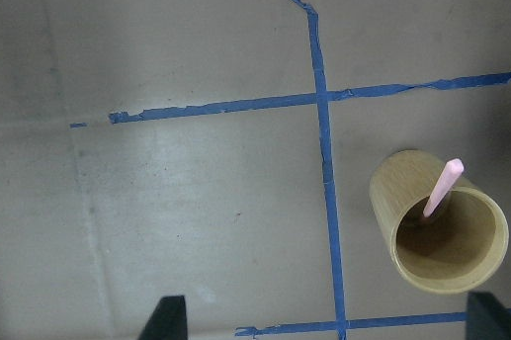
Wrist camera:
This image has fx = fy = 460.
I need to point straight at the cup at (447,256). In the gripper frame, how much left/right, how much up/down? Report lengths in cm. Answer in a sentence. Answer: The gripper should go 11.5 centimetres to the right and 5.7 centimetres down.
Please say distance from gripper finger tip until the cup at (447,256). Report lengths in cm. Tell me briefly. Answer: Estimated at 24.4 centimetres.
